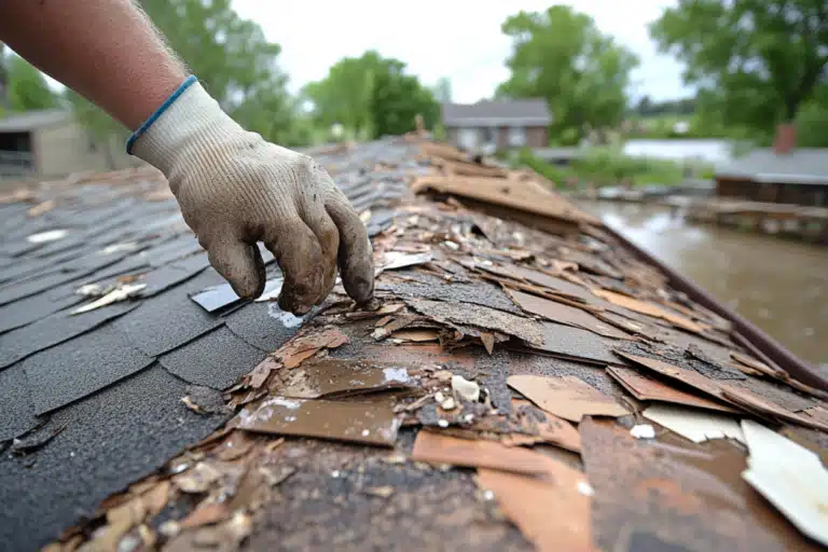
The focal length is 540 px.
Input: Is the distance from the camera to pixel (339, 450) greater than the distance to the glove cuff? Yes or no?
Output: no
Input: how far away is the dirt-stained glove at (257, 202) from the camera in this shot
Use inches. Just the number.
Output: 14.4
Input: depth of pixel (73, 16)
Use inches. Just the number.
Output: 14.3
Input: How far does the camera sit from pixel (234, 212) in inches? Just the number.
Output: 14.5
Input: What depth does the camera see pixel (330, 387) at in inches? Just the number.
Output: 13.0
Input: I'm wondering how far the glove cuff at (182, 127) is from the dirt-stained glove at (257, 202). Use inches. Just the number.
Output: 3.4
